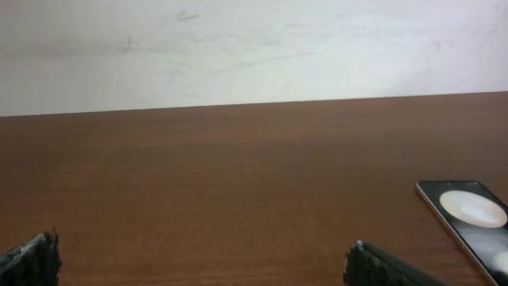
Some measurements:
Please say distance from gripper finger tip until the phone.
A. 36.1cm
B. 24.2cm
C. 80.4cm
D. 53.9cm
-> A
